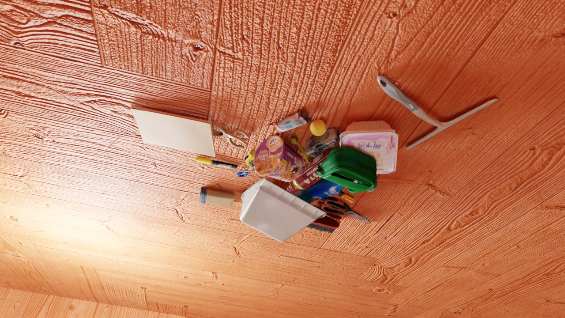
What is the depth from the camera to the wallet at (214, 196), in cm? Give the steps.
Edge pixels: (199, 195), (234, 201)
Actual span parallel to the image plane: about 11.6 cm
Span in pixels = sqrt((234 - 199)^2 + (201 - 195)^2) = 36 px
Focal length: about 410 px
Depth = focal length * actual span / span in pixels = 410 * 11.6 / 36 = 132.1 cm
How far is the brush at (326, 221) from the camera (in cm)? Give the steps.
Edge pixels: (306, 226), (341, 217)
Actual span parallel to the image plane: about 12.2 cm
Span in pixels = sqrt((341 - 306)^2 + (226 - 217)^2) = 36 px
Depth = focal length * actual span / span in pixels = 410 * 12.2 / 36 = 138.9 cm
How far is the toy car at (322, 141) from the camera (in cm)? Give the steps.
Edge pixels: (305, 151), (339, 134)
Actual span parallel to the image plane: about 9.6 cm
Span in pixels = sqrt((339 - 305)^2 + (151 - 134)^2) = 38 px
Depth = focal length * actual span / span in pixels = 410 * 9.6 / 38 = 103.6 cm
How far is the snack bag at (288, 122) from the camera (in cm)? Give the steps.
Edge pixels: (276, 128), (308, 114)
Actual span parallel to the image plane: about 8.7 cm
Span in pixels = sqrt((308 - 276)^2 + (128 - 114)^2) = 35 px
Depth = focal length * actual span / span in pixels = 410 * 8.7 / 35 = 101.9 cm
